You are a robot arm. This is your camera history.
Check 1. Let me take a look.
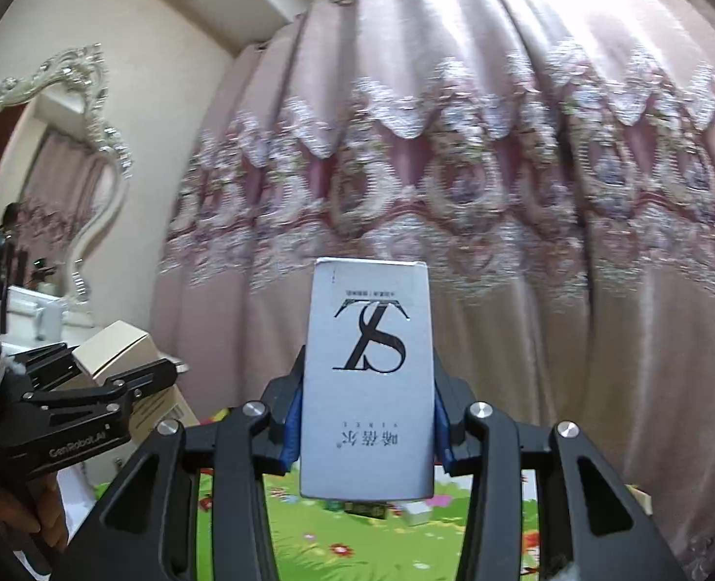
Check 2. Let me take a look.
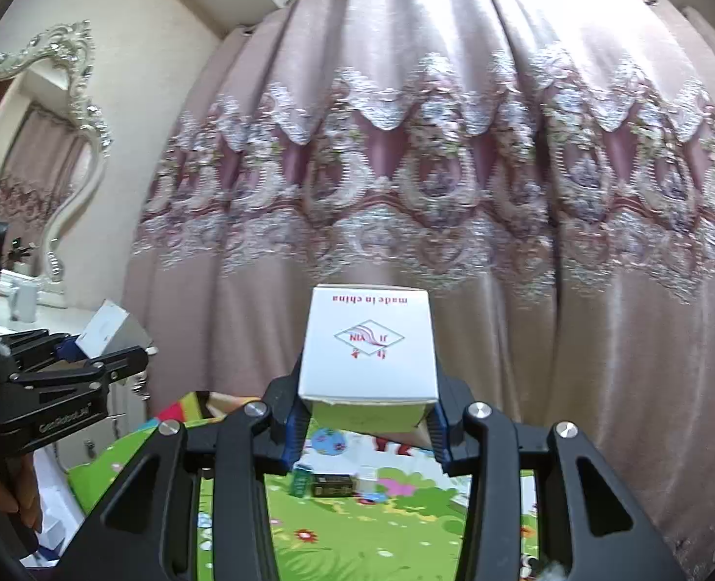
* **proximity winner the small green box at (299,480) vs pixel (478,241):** small green box at (299,480)
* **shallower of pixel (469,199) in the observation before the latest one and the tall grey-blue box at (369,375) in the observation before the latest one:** tall grey-blue box at (369,375) in the observation before the latest one
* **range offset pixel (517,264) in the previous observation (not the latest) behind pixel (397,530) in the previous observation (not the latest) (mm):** 159
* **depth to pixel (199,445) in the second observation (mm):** 67
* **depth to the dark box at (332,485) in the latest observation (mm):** 499
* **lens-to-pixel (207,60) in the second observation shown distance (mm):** 1005
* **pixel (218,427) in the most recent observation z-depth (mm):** 73
